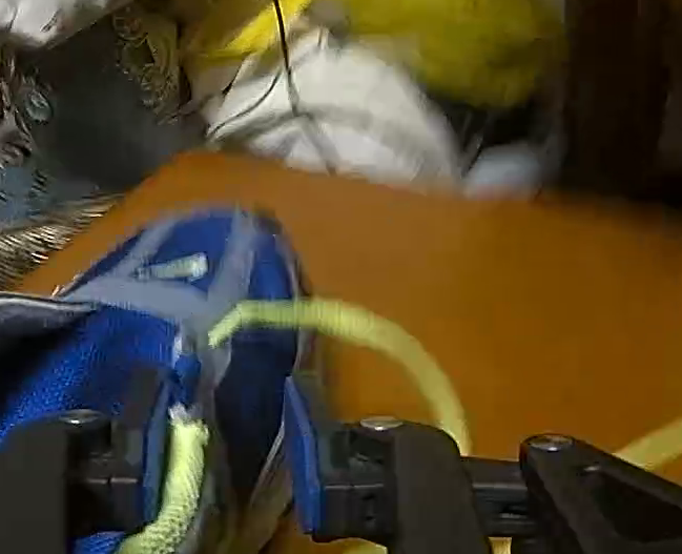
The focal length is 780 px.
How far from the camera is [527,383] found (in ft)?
0.916

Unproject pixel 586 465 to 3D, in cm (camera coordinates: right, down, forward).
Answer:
(3.0, 2.3, 9.1)

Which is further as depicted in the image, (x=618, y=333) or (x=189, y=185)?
(x=189, y=185)

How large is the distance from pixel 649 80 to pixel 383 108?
38.2 centimetres

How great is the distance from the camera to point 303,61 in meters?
0.706

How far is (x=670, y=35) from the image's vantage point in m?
0.830

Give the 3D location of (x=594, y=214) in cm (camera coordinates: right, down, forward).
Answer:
(12.1, -2.8, 36.1)

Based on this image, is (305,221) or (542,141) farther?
(542,141)

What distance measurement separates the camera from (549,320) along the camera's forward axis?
0.305m

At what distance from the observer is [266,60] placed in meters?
0.702

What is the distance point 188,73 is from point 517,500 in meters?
0.683

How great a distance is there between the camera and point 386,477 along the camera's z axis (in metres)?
0.099

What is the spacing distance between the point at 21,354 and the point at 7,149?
322mm

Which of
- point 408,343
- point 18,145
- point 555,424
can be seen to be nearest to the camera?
point 555,424

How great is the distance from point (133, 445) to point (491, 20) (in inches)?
28.11

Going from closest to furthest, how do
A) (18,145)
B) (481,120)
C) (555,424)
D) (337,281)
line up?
(555,424) < (337,281) < (18,145) < (481,120)

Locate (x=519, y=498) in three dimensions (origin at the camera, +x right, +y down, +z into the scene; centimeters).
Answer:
(2.3, 2.8, 9.4)

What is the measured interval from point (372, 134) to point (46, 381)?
55.3 centimetres

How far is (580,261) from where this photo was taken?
335 mm

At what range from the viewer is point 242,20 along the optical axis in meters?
0.735

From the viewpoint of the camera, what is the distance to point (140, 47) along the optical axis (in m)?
0.647

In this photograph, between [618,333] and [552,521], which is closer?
[552,521]

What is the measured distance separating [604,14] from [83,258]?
664 millimetres
